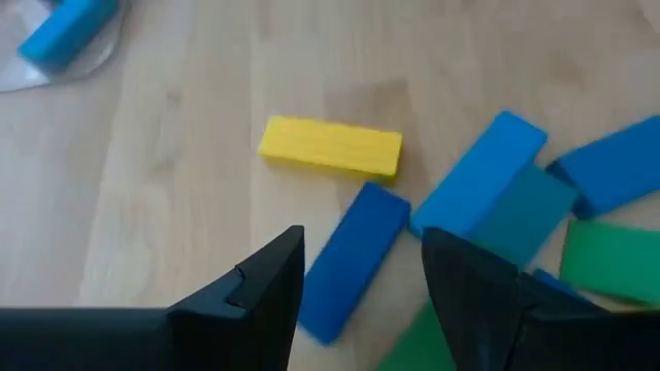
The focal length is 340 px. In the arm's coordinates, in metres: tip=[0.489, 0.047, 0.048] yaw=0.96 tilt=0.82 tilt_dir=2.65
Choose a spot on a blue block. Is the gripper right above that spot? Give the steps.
Blue block: at (351, 257)
Where the gripper would land: (368, 273)
Offset right in the image ≈ -0.008 m
Offset up in the image ≈ 0.008 m
Image right, in the arm's axes = (cos(yaw), sin(yaw)) = (cos(0.96), sin(0.96)) = (0.574, 0.819)
Image up, in the arm's axes = (-sin(yaw), cos(yaw)) = (-0.819, 0.574)
Move = offset right · image right + offset up · image up = -0.008 · (0.574, 0.819) + 0.008 · (-0.819, 0.574) = (-0.011, -0.002) m
New position = tip + move = (0.489, 0.047) + (-0.011, -0.002) = (0.478, 0.045) m
Length of the move = √((-0.011)² + (-0.002)²) = 0.011 m
Lined up (within 0.02 m)? 0.011 < 0.02, so yes
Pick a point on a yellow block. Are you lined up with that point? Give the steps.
Yellow block: at (330, 146)
Where the gripper would land: (368, 273)
Offset right in the image ≈ -0.016 m
Offset up in the image ≈ 0.063 m
Image right, in the arm's axes = (cos(yaw), sin(yaw)) = (cos(0.96), sin(0.96)) = (0.574, 0.819)
Image up, in the arm's axes = (-sin(yaw), cos(yaw)) = (-0.819, 0.574)
Move = offset right · image right + offset up · image up = -0.016 · (0.574, 0.819) + 0.063 · (-0.819, 0.574) = (-0.061, 0.023) m
New position = tip + move = (0.489, 0.047) + (-0.061, 0.023) = (0.428, 0.070) m
Length of the move = √((-0.061)² + 0.023²) = 0.065 m
Lined up (within 0.02 m)? 0.065 ≥ 0.02, so no
